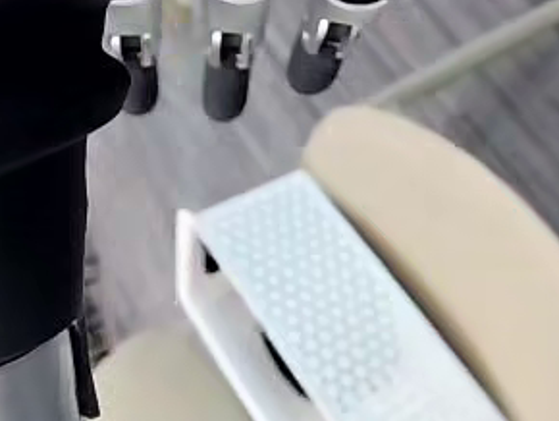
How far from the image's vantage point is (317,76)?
0.172 metres

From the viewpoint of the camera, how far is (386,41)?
42.21 inches

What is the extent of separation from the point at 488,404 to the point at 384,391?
3.60 inches

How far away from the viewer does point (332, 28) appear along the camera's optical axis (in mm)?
150

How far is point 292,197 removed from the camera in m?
0.583

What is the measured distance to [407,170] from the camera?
1.717ft

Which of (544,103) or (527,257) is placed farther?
(544,103)

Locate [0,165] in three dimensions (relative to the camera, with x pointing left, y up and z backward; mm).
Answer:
(26, 4, -51)

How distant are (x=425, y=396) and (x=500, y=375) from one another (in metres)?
0.062

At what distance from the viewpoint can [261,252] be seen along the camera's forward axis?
1.811 ft

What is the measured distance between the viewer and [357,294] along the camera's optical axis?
550 millimetres

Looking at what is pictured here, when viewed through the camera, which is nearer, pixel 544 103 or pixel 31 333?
pixel 31 333

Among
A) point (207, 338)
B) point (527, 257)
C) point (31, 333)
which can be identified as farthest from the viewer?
point (207, 338)

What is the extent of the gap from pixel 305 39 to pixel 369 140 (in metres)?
0.381

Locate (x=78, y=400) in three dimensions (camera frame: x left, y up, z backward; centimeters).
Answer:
(2.8, -2.6, -7.6)

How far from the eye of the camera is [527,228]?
0.479 metres

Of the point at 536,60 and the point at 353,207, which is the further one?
the point at 536,60

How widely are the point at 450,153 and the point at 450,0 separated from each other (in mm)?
541

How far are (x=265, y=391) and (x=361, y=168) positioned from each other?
0.332m

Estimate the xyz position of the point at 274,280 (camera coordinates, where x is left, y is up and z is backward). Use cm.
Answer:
(0.5, -6.4, -53.9)

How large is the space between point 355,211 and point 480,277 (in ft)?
0.443

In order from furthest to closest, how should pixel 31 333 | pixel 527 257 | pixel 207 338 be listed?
pixel 207 338, pixel 527 257, pixel 31 333

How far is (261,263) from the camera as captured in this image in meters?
0.547
